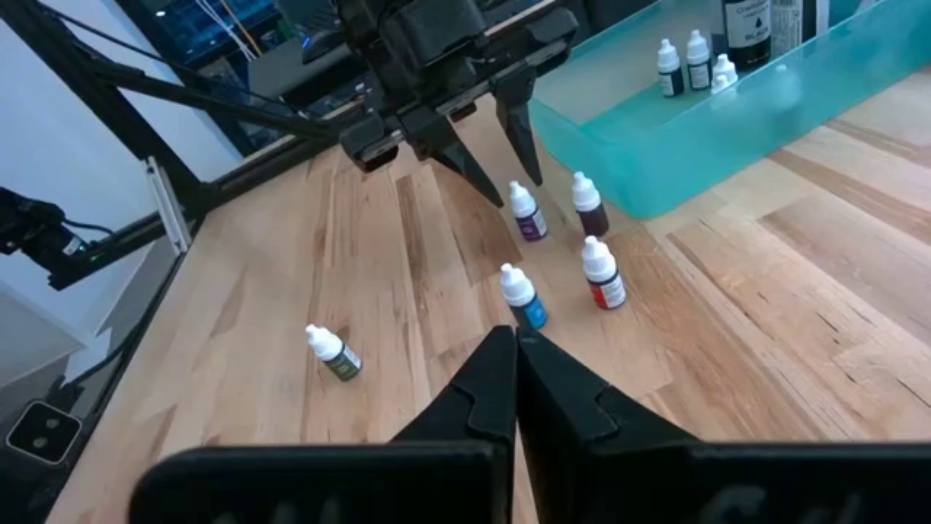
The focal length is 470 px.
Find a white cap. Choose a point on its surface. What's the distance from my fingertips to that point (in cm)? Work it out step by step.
Where the fingertips would meet: at (519, 343), depth ≈ 10.9 cm
White cap: at (518, 291), depth ≈ 27.3 cm
Forward = object depth − fingertip depth = 27.3 − 10.9 = 16.4 cm
Right of the fingertips ≈ 1.5 cm
Down from the fingertips ≈ -0.2 cm
Straight-line distance = √(forward² + right² + down²) = √(16.4² + 1.5² + (-0.2)²) = 16.5 cm
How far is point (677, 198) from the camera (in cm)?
31.4
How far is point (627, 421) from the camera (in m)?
0.06
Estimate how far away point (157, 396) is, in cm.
41.1
